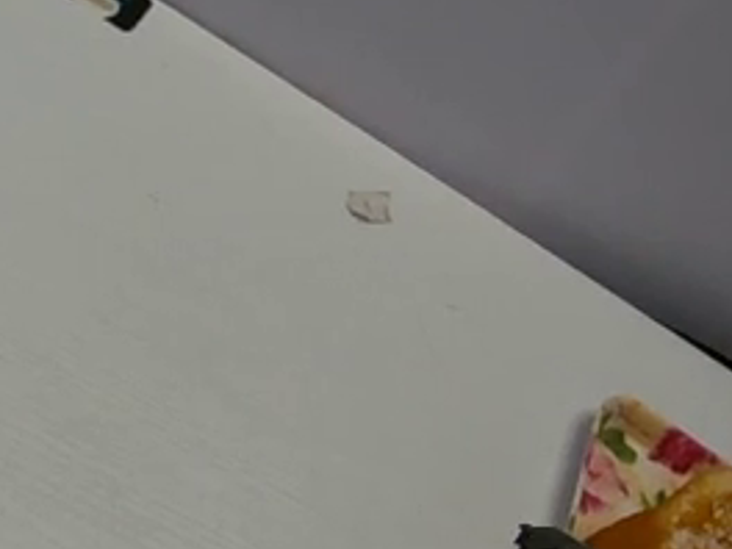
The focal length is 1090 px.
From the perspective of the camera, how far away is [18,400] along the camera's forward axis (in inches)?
16.49

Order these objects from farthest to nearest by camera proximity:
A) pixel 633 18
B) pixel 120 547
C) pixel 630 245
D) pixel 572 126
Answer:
pixel 630 245 → pixel 572 126 → pixel 633 18 → pixel 120 547

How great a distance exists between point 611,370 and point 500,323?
72 mm

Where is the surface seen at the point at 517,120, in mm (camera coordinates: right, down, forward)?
(79, -81, 613)

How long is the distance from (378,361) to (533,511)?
0.103 metres

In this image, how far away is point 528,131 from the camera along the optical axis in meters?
0.615

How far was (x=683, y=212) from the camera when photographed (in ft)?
2.053

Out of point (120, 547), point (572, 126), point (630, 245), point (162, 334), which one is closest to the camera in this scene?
point (120, 547)

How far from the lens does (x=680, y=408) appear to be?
61.9 centimetres

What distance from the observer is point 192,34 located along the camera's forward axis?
60.2cm

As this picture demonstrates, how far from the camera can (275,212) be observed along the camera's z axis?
553 millimetres

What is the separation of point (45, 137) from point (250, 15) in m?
0.152

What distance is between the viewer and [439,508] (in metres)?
0.492

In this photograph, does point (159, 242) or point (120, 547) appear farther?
point (159, 242)

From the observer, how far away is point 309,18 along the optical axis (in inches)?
23.75

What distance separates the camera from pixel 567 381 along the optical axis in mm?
585

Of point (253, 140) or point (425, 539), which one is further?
point (253, 140)

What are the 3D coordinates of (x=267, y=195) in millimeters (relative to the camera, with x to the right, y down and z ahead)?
(-50, -39, 557)

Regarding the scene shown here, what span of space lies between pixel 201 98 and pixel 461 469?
0.233m

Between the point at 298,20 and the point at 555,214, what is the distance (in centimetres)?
18.1

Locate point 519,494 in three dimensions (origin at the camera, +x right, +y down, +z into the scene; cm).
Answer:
(7.3, 10.5, 52.2)

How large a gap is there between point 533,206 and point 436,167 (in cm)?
5.9

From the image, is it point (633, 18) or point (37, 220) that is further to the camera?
point (633, 18)
